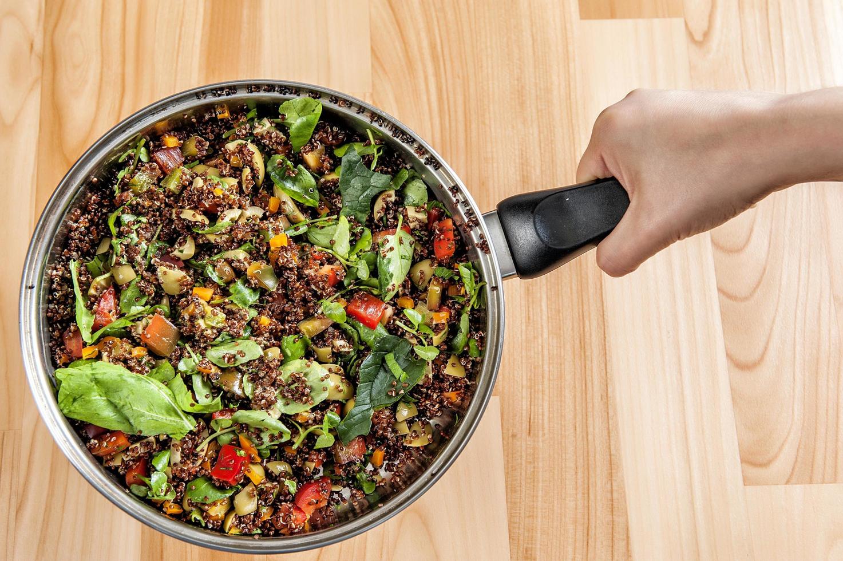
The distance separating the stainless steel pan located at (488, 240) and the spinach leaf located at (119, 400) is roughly 19.4 cm.
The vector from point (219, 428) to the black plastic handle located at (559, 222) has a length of 19.5 cm.
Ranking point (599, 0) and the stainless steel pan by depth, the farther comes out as point (599, 0).
